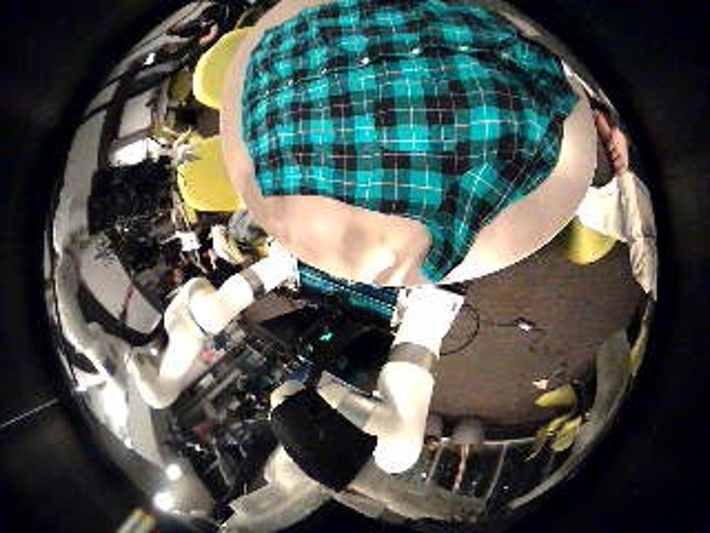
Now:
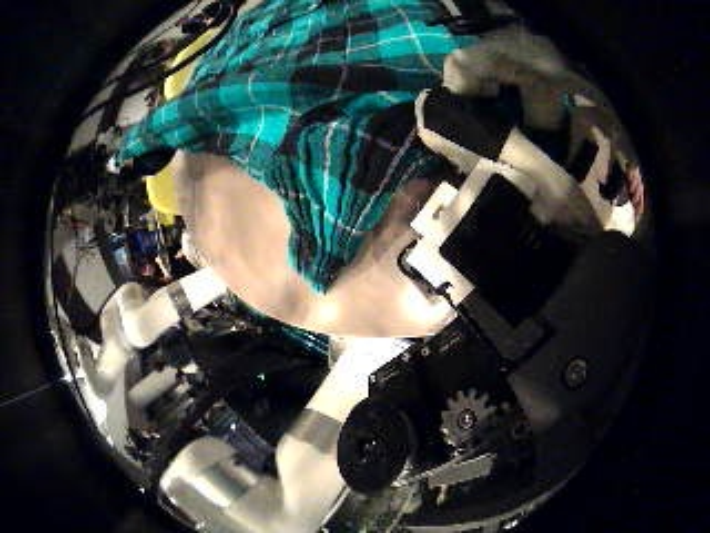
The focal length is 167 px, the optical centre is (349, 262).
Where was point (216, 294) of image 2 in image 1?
[285, 275]
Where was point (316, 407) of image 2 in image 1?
[407, 340]
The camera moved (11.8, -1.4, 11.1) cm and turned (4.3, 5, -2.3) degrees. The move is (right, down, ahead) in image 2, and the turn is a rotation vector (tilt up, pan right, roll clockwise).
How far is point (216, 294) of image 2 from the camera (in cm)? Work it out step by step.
In image 1: (285, 275)
Lens distortion: too large to triangulate
Depth by eye ≈ 38.1 cm
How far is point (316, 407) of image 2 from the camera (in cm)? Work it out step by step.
In image 1: (407, 340)
Lens distortion: too large to triangulate
Depth by eye ≈ 16.5 cm
